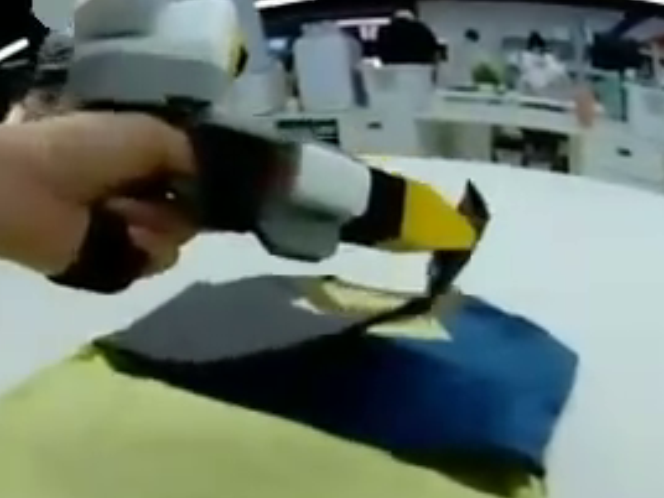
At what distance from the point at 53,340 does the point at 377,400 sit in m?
0.288

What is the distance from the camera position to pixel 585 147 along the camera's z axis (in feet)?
7.133

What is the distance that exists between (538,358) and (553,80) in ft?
19.894

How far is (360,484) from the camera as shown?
9.44 inches

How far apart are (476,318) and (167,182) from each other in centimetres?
27.9

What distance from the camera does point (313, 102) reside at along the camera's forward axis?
2735 mm

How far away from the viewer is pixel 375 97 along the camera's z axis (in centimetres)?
263.2

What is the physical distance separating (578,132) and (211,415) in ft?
7.670

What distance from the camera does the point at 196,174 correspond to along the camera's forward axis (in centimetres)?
19.0

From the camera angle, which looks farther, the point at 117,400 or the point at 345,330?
the point at 345,330

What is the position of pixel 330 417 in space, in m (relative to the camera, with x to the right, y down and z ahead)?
(0.001, 0.095, 0.289)

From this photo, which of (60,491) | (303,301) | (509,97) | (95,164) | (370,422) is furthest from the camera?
(509,97)

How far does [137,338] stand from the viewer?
1.260ft

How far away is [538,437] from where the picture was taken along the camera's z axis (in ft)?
0.836

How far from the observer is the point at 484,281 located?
1.604 ft

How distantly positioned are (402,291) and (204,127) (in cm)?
31.5

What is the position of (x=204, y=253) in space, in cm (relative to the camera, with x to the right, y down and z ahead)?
(-14.8, 0.5, 60.4)

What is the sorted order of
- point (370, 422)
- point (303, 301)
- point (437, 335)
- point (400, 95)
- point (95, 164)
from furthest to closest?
1. point (400, 95)
2. point (303, 301)
3. point (437, 335)
4. point (370, 422)
5. point (95, 164)

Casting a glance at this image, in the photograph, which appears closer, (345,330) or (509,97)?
(345,330)

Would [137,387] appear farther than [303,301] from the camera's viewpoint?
No

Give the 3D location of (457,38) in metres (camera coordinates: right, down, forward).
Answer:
(1.556, -2.457, 5.669)

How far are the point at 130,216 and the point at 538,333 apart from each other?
0.301 meters

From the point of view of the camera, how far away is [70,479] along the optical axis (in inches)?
9.33
